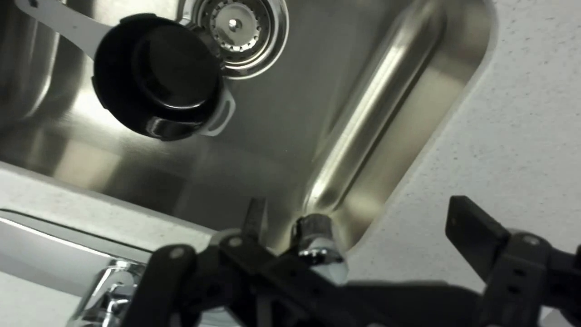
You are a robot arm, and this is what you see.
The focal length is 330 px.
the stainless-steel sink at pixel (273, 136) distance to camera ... 41.7 cm.
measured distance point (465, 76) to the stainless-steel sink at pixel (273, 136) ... 22.5 cm.
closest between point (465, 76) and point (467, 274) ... Point (465, 76).
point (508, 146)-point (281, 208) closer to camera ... Point (508, 146).
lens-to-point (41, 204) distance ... 27.3 cm.
